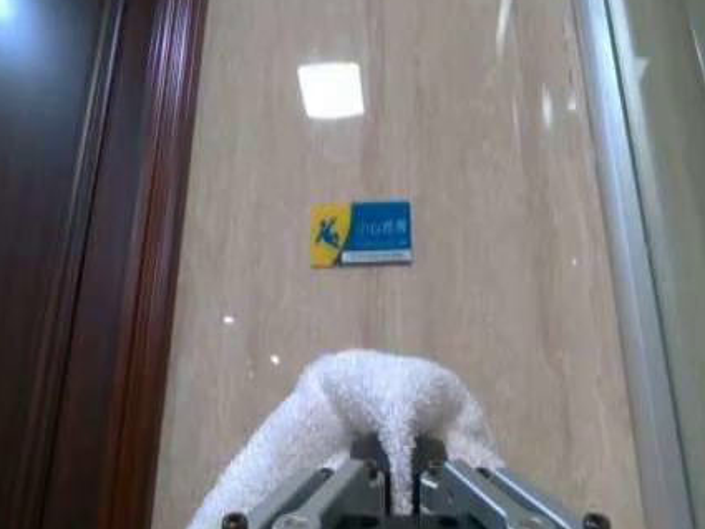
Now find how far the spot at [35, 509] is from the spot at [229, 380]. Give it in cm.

28.9 cm.

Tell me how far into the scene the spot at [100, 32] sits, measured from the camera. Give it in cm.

87.8 cm.

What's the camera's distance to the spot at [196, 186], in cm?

66.7 cm.

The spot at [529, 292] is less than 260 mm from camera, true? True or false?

False.

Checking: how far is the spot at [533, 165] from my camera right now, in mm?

637 mm.

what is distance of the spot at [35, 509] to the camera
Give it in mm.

655 mm.

